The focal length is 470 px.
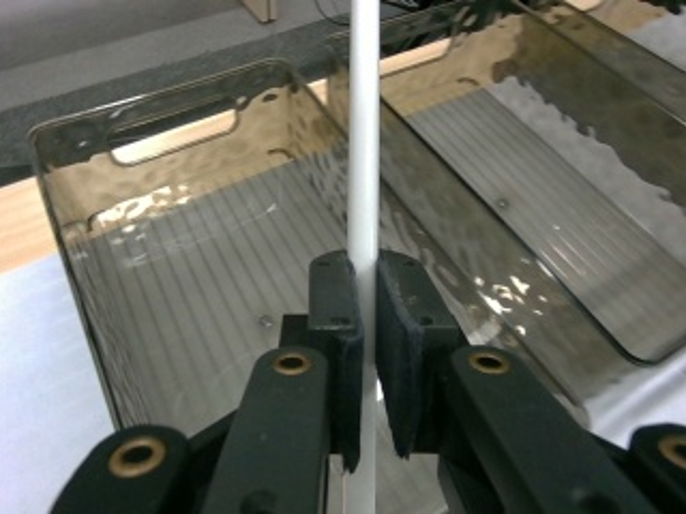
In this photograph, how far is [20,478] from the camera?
0.213 m

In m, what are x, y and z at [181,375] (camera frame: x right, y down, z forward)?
(-0.087, 0.064, 0.245)

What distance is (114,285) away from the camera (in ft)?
0.894

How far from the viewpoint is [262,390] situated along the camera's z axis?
0.063 metres

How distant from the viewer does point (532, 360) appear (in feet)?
0.621

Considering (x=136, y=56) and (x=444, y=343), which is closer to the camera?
(x=444, y=343)

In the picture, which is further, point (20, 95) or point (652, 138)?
point (20, 95)

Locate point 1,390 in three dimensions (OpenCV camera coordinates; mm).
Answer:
(-180, 71, 235)

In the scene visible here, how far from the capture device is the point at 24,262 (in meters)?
0.297

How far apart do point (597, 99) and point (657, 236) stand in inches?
3.99

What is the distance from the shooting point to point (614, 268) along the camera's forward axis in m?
0.307

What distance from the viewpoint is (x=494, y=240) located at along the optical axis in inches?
9.29

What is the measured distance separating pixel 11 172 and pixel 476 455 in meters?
1.389

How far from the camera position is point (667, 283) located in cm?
30.3

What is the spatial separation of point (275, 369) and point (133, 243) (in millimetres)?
255

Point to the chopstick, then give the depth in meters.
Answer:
[363, 129], 0.091 meters
